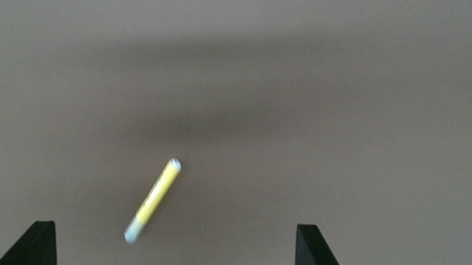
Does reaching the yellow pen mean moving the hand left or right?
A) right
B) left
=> B
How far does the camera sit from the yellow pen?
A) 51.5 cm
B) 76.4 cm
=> A
